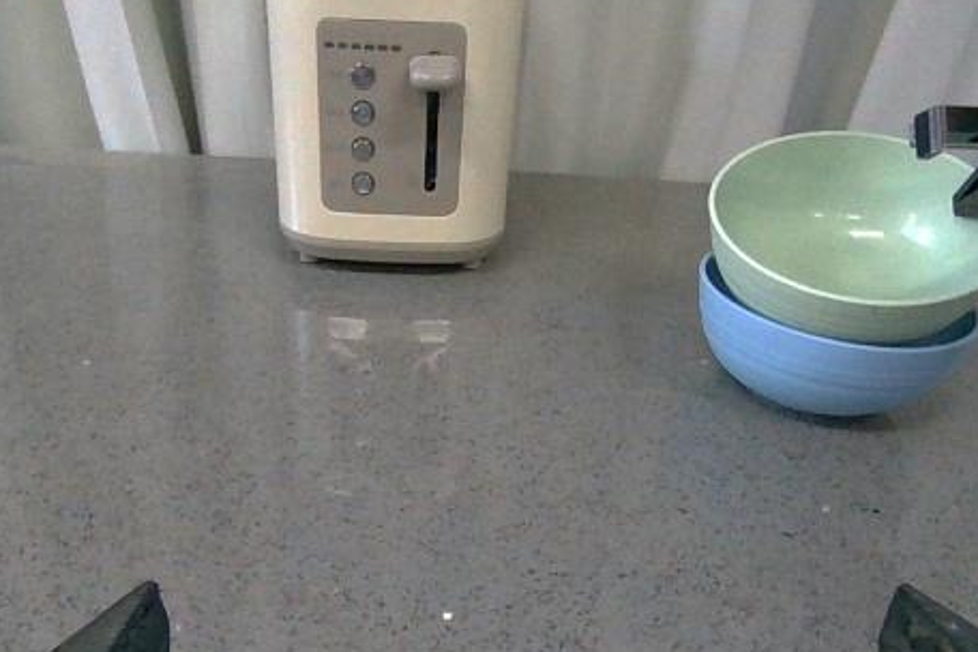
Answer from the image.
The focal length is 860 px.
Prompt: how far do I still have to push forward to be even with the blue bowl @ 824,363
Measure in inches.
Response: 10.4 in.

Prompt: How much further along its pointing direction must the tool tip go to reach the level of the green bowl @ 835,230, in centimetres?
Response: 36.4 cm.

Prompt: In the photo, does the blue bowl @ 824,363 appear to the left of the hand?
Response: No.

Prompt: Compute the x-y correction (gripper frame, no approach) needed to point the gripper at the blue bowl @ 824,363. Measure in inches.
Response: Right by 6.4 in, down by 3.6 in.

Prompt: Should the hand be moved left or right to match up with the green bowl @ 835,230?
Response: Right.

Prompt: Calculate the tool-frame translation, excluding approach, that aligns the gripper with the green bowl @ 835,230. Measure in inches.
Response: Right by 7.9 in, down by 2.4 in.

